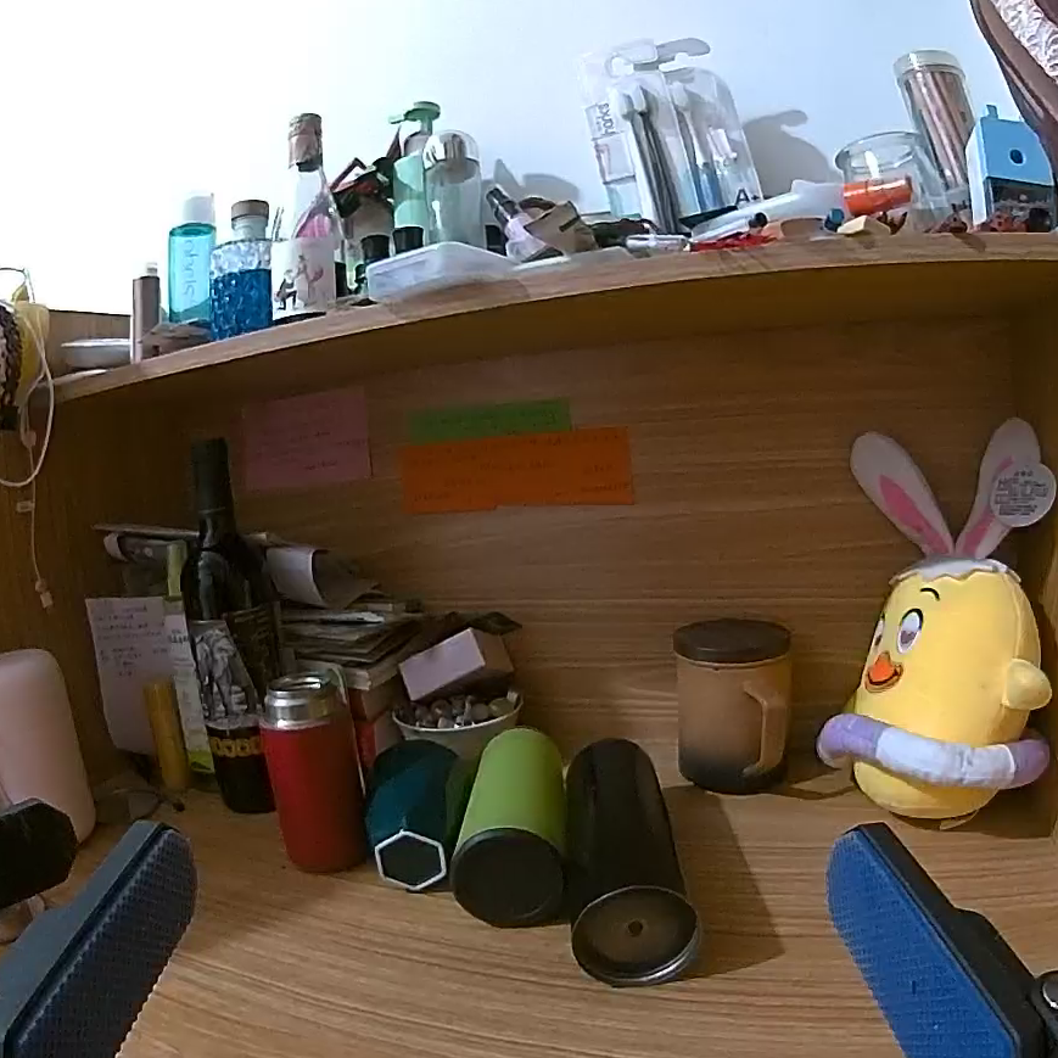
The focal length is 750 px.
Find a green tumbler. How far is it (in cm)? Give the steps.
Pixel: (505, 869)
Edges: (462, 827), (564, 827)
Span in pixels = 564 − 462 = 102 px
Actual span ≈ 5.9 cm
Depth = focal length × actual span ÷ span in pixels = 750 × 5.9 ÷ 102 = 43.4 cm
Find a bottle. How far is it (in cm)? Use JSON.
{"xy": [228, 589], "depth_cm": 54.2}
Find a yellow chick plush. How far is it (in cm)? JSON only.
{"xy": [931, 738], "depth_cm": 39.8}
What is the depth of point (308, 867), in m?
0.480
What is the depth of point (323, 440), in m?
0.692
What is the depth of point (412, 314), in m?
0.401
